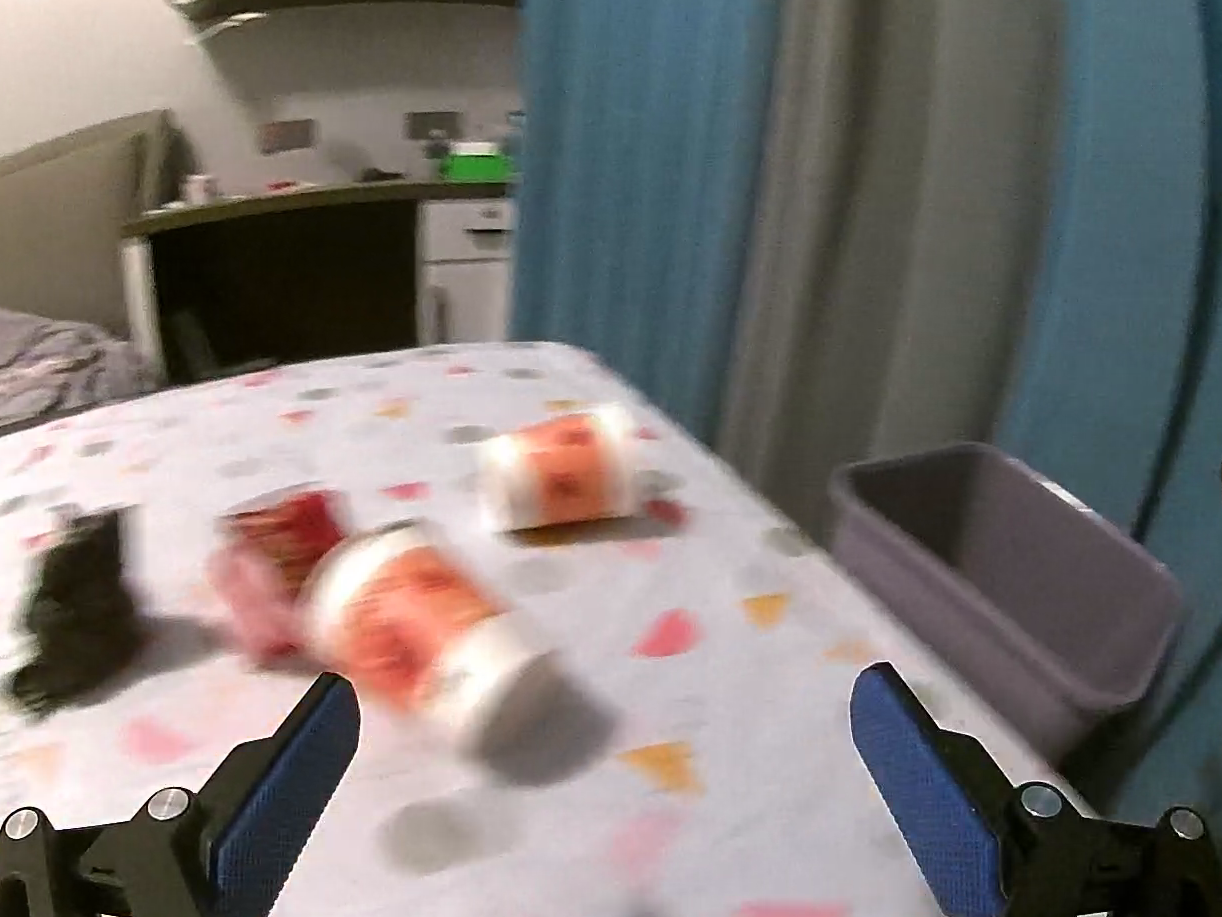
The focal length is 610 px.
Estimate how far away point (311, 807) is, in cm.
8.4
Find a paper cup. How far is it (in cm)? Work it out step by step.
Pixel: (560, 470)
Opposite edges: (479, 478), (636, 458)
Size in pixels = sqrt((636 - 479)^2 + (478 - 458)^2) = 158 px
Physical size ≈ 8.7 cm
Depth = focal length * physical size / size in pixels = 610 * 8.7 / 158 = 33.6 cm
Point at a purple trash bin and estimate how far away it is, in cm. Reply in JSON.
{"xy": [1038, 600], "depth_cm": 41.6}
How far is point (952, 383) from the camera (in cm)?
46.1
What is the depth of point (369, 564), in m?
0.213
